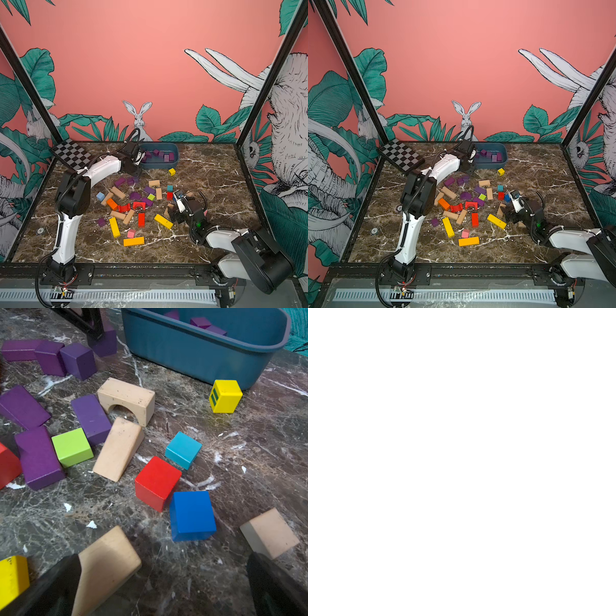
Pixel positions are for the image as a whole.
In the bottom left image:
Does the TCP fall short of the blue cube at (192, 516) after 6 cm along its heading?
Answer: Nope.
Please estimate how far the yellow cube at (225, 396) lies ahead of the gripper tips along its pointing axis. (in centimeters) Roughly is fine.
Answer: Approximately 17 cm.
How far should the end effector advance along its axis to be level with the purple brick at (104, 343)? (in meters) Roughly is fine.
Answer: Around 0.22 m forward.
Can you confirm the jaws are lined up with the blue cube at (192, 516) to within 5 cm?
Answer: Yep.
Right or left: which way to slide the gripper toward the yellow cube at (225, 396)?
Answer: Going by the photo, right.
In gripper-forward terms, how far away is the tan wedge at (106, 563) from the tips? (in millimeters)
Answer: 10 mm forward.
